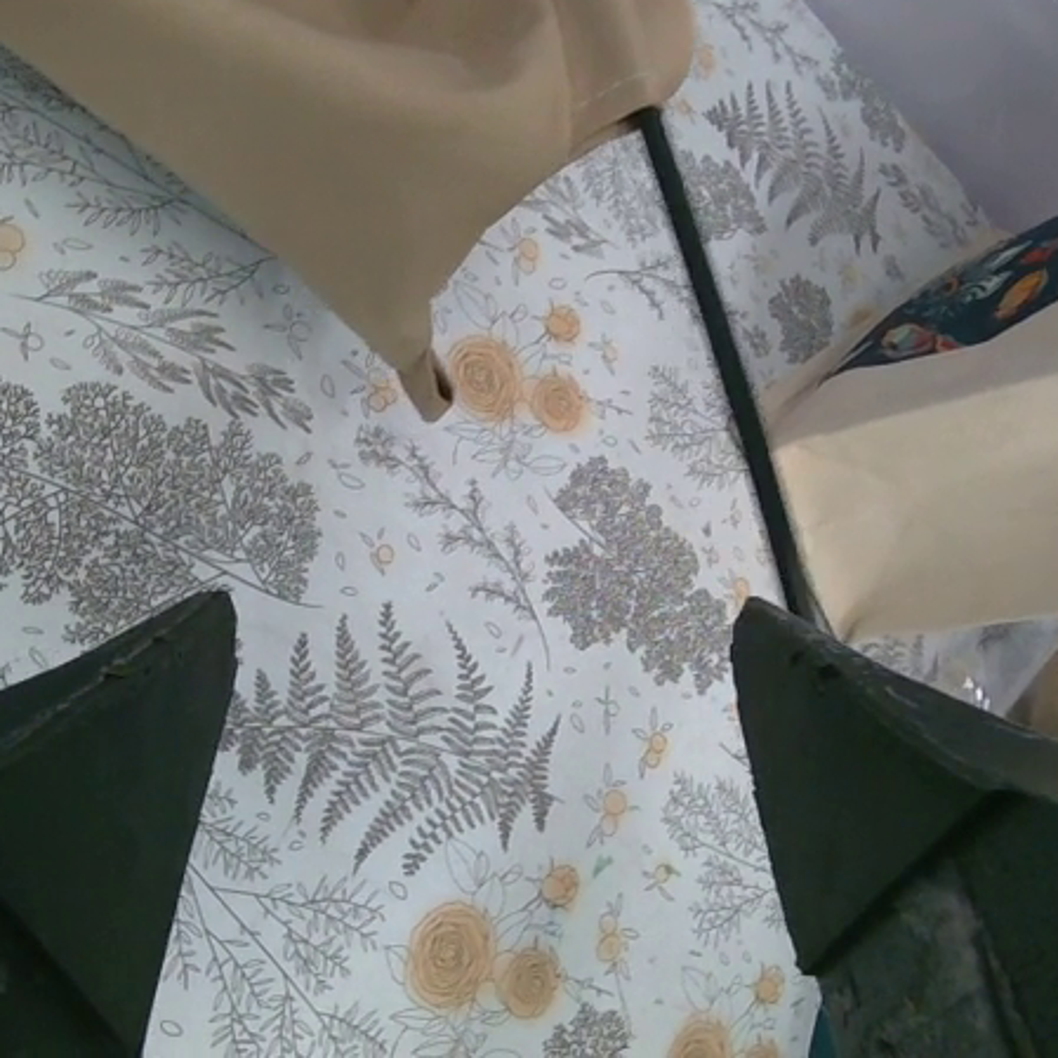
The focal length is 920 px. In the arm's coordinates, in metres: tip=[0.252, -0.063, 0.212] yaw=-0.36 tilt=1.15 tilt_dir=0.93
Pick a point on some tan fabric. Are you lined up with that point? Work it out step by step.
Tan fabric: pixel (220, 62)
Where the gripper would land if lowered vertically: (169, 651)
Gap right in the picture ≈ -0.031 m, after correcting for the viewing angle (in raw pixels, the point is right of the landing spot)
Gap up in the picture ≈ 0.135 m
Picture right, in the arm's axes = (cos(yaw), sin(yaw)) = (cos(-0.36), sin(-0.36)) = (0.936, -0.352)
Picture up, in the arm's axes = (-sin(yaw), cos(yaw)) = (0.352, 0.936)
Move = gap right · picture right + gap up · picture up = -0.031 · (0.936, -0.352) + 0.135 · (0.352, 0.936) = (0.019, 0.137) m
Goal = tip + move = (0.252, -0.063) + (0.019, 0.137) = (0.271, 0.074) m
Distance to move = √(0.019² + 0.137²) = 0.138 m
Lined up (within 0.02 m)? 0.138 ≥ 0.02, so no
